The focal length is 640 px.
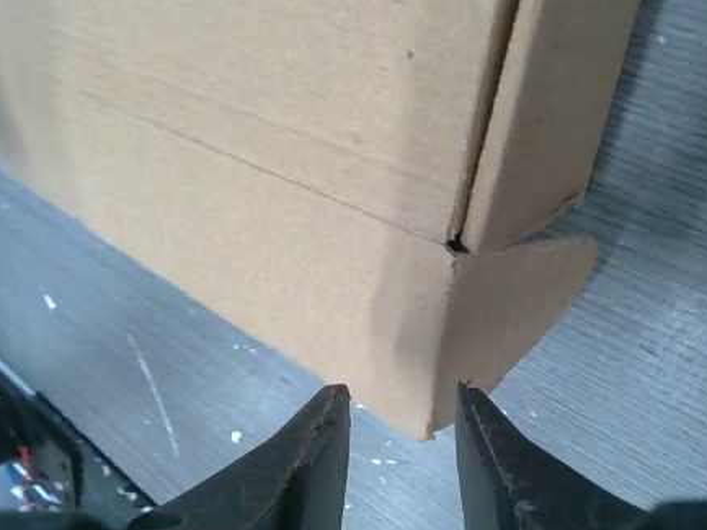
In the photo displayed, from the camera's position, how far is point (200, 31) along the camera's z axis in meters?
0.175

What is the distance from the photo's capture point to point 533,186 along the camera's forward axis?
148 millimetres

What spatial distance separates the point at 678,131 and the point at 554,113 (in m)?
0.046

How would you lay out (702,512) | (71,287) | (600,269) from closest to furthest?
(702,512)
(600,269)
(71,287)

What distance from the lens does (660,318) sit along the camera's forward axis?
7.02 inches

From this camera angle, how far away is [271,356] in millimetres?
304

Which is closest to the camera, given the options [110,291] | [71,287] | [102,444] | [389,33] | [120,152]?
[389,33]

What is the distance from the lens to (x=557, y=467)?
0.090m

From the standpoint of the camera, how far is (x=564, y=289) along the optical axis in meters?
0.183

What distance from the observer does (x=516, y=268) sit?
15.6 centimetres

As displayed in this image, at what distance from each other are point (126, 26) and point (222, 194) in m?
0.057

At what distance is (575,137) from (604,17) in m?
0.028

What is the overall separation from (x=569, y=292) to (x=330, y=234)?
0.249 ft

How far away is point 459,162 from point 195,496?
0.271 ft

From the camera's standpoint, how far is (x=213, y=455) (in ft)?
1.201

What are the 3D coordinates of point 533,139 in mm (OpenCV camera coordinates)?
(39, -27, 138)

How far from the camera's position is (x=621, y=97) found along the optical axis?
17.1 centimetres

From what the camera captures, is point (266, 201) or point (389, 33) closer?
point (389, 33)

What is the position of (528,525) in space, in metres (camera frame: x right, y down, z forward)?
(0.019, 0.028, 0.065)

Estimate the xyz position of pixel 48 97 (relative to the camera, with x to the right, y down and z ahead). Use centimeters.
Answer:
(-10.7, -5.9, 24.0)

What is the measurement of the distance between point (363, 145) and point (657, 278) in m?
0.093

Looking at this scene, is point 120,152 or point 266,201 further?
point 120,152

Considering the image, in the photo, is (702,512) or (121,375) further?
(121,375)
